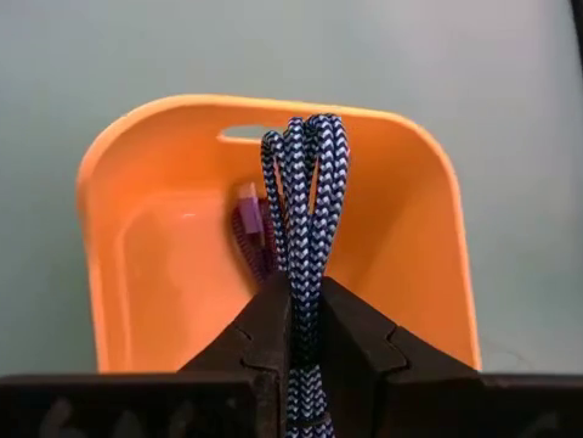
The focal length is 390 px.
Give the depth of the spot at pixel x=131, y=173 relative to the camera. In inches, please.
The depth is 5.8 in.
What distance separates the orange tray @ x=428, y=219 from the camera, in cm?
It's 17.8 cm away.
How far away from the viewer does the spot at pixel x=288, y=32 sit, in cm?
Roughly 24.4 cm from the viewpoint.
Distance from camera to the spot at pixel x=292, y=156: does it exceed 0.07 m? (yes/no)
Yes.
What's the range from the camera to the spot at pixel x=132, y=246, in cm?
Around 18.0 cm.
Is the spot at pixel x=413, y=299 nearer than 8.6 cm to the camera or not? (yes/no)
No.
